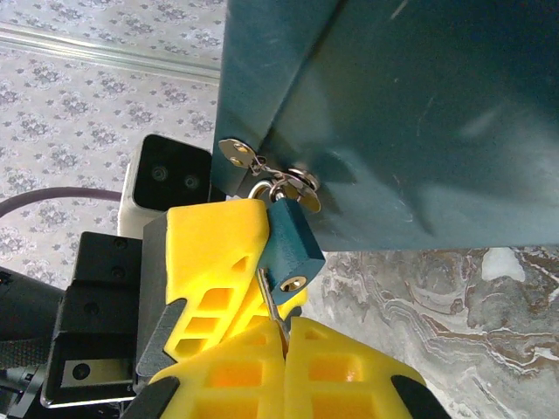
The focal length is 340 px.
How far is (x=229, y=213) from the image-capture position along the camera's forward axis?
103 millimetres

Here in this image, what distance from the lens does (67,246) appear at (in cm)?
63.9

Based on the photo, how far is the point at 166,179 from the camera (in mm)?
160

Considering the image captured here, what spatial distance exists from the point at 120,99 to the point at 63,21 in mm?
163

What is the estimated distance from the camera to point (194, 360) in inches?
2.79

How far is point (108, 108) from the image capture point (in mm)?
700

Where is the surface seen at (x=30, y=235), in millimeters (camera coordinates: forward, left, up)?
(628, 467, -49)

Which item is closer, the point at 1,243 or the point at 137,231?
the point at 137,231

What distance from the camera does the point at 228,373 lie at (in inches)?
2.85

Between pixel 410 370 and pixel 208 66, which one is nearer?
pixel 410 370

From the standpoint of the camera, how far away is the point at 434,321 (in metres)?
0.179

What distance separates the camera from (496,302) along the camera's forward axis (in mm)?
143

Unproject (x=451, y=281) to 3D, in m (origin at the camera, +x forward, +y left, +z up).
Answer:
(0.170, -0.085, -0.036)

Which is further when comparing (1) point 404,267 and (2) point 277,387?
(1) point 404,267

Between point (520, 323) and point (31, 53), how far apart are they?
89.0cm

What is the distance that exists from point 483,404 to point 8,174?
2.601ft

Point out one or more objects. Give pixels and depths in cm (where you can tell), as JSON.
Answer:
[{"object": "brass keyhole", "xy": [296, 281]}, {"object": "key", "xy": [269, 299], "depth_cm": 9.6}, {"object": "metal hasp", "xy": [249, 159]}, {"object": "dark blue box", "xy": [410, 105]}, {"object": "padlock", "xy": [290, 245]}]

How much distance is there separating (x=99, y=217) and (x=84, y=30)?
369mm
